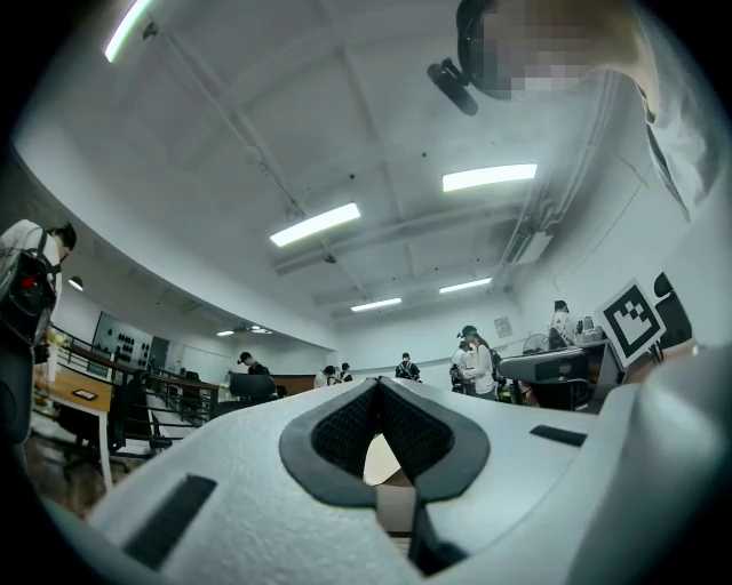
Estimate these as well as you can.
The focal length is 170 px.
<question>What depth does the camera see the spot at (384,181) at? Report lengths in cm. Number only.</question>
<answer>231</answer>
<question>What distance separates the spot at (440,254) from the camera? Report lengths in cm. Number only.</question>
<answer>365</answer>
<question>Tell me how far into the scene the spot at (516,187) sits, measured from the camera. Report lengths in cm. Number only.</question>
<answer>224</answer>
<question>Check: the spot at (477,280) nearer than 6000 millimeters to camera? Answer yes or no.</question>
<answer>yes</answer>
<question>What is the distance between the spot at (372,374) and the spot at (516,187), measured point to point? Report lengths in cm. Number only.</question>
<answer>554</answer>
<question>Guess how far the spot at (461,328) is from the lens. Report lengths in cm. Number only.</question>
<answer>457</answer>
